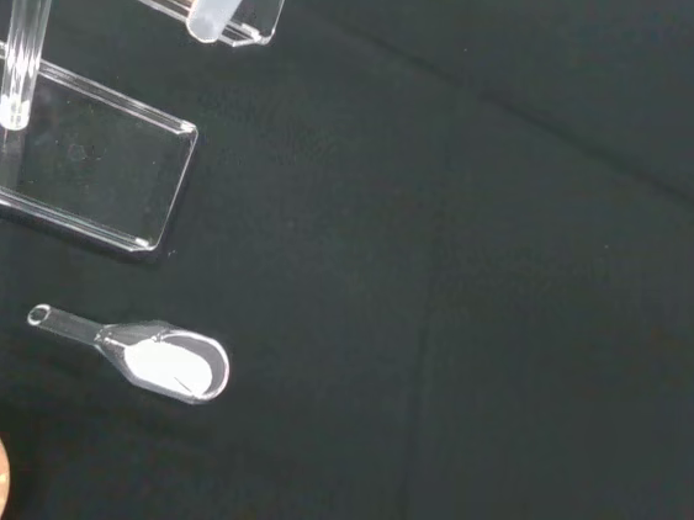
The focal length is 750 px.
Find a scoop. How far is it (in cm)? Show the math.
Location: (144, 355)
Endpoints: (28, 313), (228, 380)
Span in the image = √((228 − 28)² + (380 − 313)²) = 211 px
Real span ≈ 11.0 cm
Distance from the camera = focal length × real span ÷ span in the image = 750 × 11.0 ÷ 211 = 39.1 cm
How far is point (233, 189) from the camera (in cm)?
48.9
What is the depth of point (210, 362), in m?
0.415
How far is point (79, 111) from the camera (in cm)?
46.2
